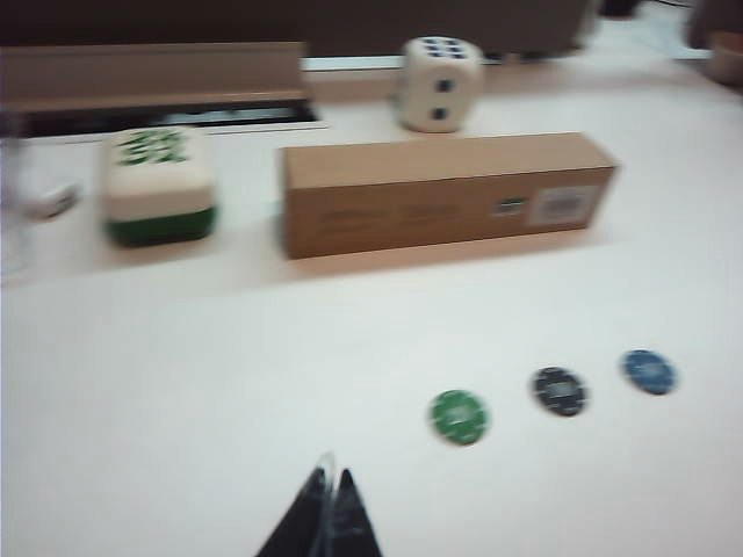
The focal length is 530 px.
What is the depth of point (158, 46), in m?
0.597
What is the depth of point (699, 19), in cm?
81.7
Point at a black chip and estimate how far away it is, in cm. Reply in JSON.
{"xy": [558, 389], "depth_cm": 36.6}
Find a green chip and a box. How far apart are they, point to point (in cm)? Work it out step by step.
Green chip: at (457, 412), depth ~ 34.5 cm
Box: at (375, 196), depth ~ 41.9 cm
Offset in the image plane ~ 16.3 cm
Depth offset = 41.9 - 34.5 = 7.4 cm
Distance = sqrt(offset in the image plane**2 + depth offset**2) = sqrt(16.3**2 + 7.4**2) = 17.9 cm
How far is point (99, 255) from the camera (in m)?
0.421
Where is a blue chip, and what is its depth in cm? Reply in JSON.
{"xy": [648, 370], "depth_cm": 38.5}
